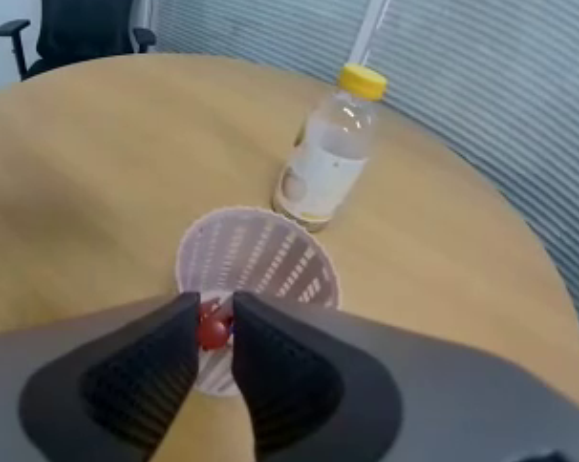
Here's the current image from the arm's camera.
Operator: Taking depth into account, what's the distance between the pen holder @ 274,239 and the spot at 310,56? In centimeters, please. A rough figure will do. Tell me briefly.
Robot: Looks like 82 centimeters.
Operator: which one is more distant the pen holder @ 274,239 or the spot at 58,104
Answer in a sentence.
Robot: The farther one is the spot at 58,104.
Operator: i need the depth for the spot at 310,56
In centimeters, please. A rough figure will do. Answer in a sentence.
Robot: The camera is 81 centimeters from the spot at 310,56.
